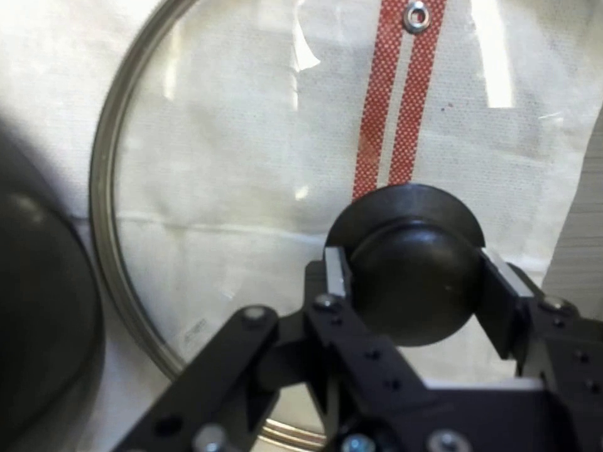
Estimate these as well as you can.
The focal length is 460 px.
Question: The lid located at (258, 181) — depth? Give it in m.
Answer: 0.199

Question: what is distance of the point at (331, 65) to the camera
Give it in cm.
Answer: 17.9

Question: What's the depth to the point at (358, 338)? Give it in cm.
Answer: 10.3

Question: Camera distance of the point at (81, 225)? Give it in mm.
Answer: 207

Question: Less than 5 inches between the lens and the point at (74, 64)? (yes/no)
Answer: no

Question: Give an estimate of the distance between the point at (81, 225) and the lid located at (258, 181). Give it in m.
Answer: 0.080

